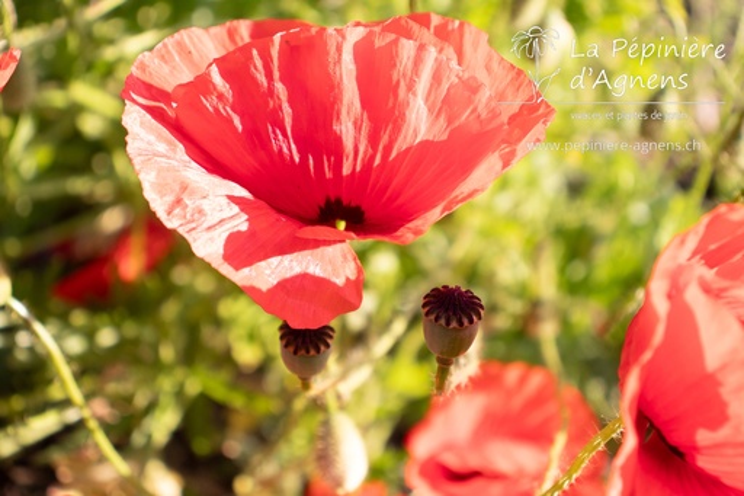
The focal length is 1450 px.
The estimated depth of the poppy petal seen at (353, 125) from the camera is 25.0 cm.
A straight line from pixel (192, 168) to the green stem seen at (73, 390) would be 5.6 cm long.
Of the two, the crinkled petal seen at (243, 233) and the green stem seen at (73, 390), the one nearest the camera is the crinkled petal.
